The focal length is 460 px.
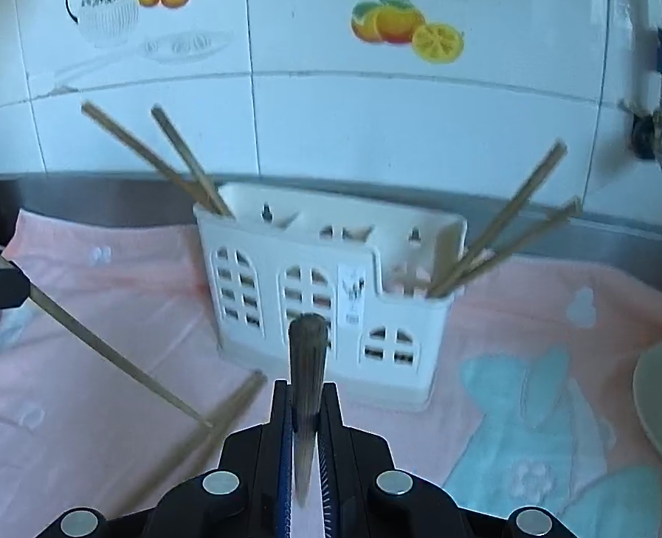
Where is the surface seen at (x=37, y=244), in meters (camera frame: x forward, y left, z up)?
(0.537, 0.407, 0.037)

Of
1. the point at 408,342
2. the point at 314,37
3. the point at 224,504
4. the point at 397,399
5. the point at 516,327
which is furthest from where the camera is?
the point at 516,327

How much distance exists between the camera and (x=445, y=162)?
414 mm

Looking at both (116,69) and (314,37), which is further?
(116,69)

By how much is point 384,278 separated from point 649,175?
290 mm

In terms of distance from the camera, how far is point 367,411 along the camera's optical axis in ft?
1.14

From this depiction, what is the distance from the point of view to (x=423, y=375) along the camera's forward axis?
1.085ft

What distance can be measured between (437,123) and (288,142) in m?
0.15

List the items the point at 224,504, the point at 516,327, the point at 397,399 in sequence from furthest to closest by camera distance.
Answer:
the point at 516,327, the point at 397,399, the point at 224,504

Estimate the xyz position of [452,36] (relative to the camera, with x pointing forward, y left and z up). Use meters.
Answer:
(0.350, -0.109, 0.202)

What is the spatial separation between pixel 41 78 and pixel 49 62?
1.11 inches

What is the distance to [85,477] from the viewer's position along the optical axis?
0.911 ft

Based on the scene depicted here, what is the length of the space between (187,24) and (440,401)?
0.43m

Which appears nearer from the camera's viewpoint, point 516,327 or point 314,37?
point 314,37

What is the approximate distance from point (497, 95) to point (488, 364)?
0.792 ft

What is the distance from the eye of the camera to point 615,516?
0.801 feet

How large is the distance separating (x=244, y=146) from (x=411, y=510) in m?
0.44

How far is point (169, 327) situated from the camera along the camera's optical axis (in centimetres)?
42.9

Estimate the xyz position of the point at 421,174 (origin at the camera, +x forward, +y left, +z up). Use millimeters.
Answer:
(426, -87, 91)

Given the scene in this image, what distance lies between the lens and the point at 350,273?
0.973ft

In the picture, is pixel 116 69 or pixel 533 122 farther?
pixel 116 69

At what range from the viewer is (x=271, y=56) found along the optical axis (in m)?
0.40

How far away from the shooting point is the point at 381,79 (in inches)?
15.24
